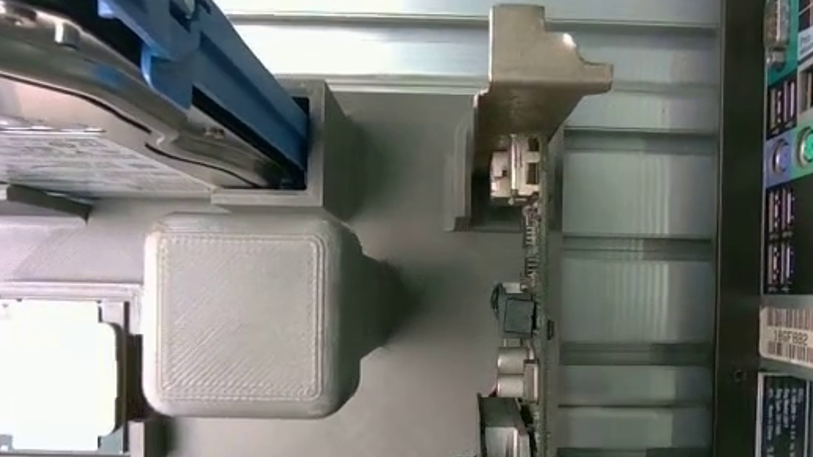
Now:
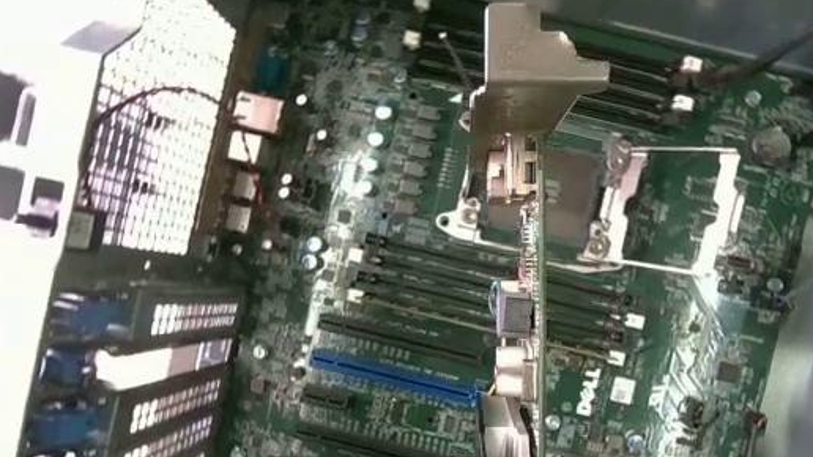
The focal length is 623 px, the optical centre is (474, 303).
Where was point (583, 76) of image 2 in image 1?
moved
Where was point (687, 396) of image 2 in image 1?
out of view
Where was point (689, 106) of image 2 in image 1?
out of view
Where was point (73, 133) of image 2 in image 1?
out of view
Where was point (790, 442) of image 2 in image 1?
out of view
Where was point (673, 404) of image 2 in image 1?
out of view
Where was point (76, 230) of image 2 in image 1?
out of view
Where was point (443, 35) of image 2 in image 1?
out of view
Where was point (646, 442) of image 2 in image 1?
out of view
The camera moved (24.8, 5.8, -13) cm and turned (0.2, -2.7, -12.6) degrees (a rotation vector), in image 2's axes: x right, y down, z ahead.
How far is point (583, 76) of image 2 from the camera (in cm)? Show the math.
Same point in image 1: it moved, so can't triangulate
Estimated depth ≈ 11.6 cm
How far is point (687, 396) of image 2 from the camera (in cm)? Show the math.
Same point in image 1: out of view, so can't triangulate
Estimated depth ≈ 33.6 cm
